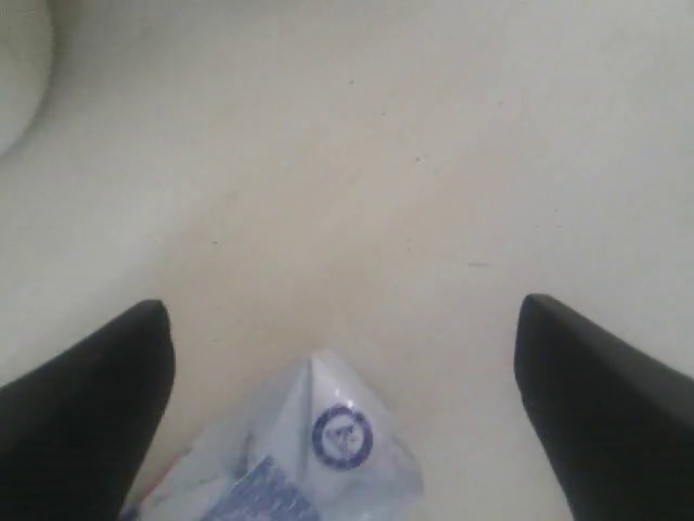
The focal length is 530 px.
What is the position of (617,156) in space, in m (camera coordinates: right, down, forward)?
(0.093, -0.027, 0.183)

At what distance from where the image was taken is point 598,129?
0.604ft

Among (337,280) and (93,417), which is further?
(337,280)

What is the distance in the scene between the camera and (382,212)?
18.0 cm

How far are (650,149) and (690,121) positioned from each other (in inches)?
0.69

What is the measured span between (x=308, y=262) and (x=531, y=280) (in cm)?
7.5

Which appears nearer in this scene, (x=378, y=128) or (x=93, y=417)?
(x=93, y=417)

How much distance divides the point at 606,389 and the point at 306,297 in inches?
4.04

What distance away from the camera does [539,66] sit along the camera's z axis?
0.612 feet

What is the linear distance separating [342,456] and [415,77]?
0.128 m

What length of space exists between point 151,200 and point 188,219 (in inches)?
0.56

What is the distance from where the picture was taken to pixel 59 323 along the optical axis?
6.95 inches

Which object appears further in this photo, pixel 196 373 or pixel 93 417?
pixel 196 373

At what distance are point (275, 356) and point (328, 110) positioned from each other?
0.085m

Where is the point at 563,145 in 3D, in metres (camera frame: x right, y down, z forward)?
(0.075, -0.031, 0.183)

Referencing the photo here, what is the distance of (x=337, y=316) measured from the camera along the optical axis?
0.177 m

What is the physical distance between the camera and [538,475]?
0.562 ft

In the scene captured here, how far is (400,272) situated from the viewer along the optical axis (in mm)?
178

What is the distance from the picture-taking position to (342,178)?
0.596ft

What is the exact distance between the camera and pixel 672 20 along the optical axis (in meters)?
0.189

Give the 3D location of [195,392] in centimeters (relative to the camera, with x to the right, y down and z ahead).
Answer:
(-4.8, 5.1, 17.4)
